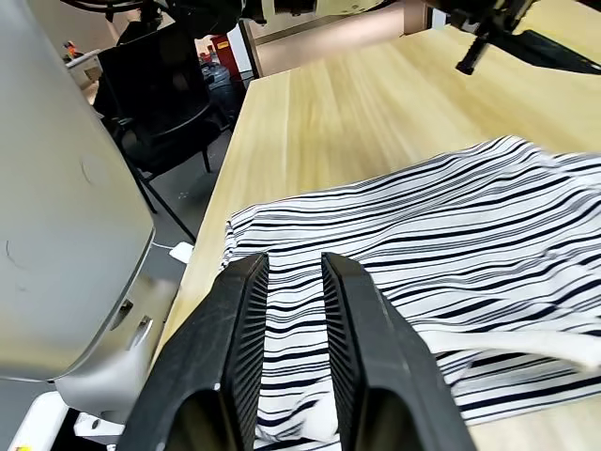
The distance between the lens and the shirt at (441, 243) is 0.217m.
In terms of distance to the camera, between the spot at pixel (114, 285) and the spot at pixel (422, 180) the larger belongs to the spot at pixel (422, 180).
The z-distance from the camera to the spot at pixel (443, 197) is 0.254m.
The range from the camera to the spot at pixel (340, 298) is 0.070m.
